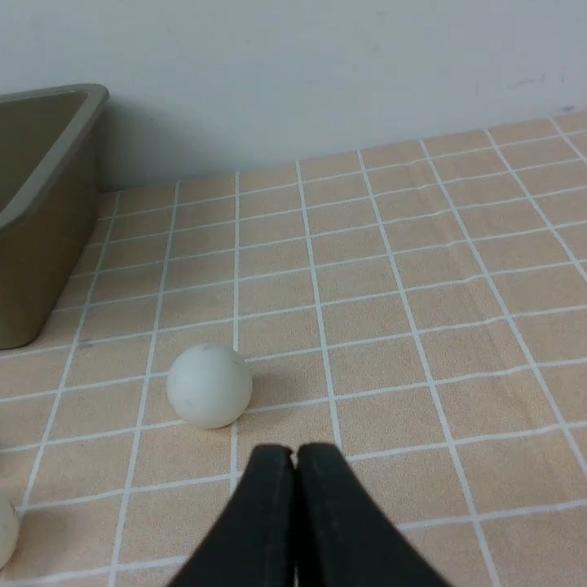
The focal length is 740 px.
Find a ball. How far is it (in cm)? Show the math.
Position in the image: (209, 376)
Endpoints: (166, 386), (252, 386)
Size in the image = 252 - 166 = 86 px
True size ~ 3.9 cm
Distance = focal length * true size / size in the image = 740 * 3.9 / 86 = 33.6 cm
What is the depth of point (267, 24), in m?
0.532
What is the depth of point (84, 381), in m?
0.403
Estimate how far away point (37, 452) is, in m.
0.364
